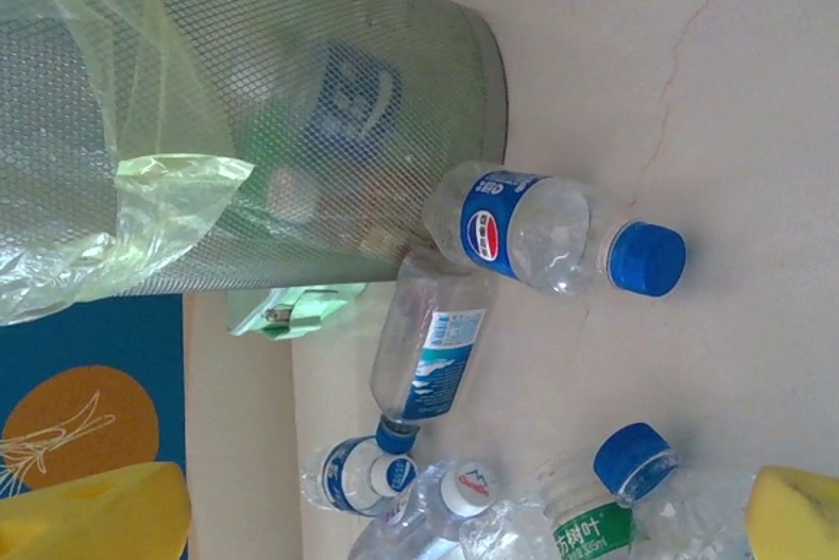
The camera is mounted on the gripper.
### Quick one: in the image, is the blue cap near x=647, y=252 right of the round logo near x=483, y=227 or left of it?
Right.

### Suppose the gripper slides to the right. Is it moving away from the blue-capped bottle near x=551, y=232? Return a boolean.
False

